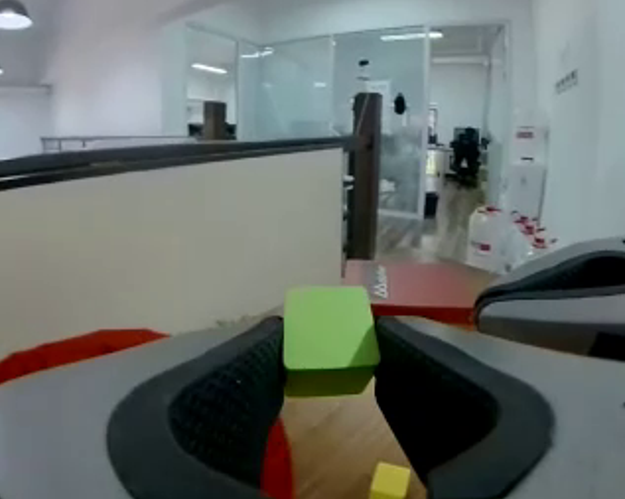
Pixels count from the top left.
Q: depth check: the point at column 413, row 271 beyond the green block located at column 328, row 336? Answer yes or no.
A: yes
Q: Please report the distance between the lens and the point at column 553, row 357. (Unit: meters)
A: ~0.065 meters
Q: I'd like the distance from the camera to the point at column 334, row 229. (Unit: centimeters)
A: ~118.9 centimeters
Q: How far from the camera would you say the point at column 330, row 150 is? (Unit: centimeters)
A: ~105.0 centimeters
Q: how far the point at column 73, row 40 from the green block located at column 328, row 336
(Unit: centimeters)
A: ~546.0 centimeters
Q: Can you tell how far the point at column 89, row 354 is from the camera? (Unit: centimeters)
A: ~18.5 centimeters
